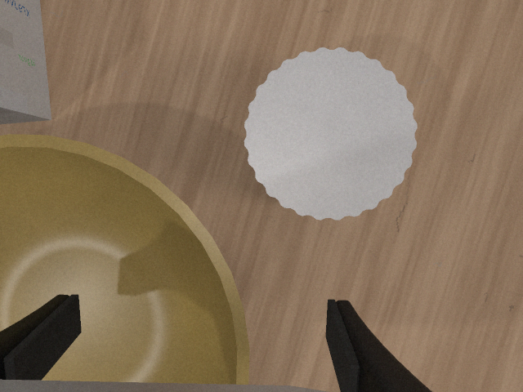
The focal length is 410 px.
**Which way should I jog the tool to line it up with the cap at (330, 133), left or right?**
Pretty sure it's right.

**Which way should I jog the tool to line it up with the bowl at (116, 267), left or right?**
Pretty sure it's left.

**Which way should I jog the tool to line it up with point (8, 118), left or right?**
Pretty sure it's left.

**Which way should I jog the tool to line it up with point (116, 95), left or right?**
Pretty sure it's left.

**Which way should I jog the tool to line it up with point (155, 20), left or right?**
Pretty sure it's left.

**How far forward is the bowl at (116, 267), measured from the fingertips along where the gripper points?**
The bowl at (116, 267) is 0.018 meters ahead.

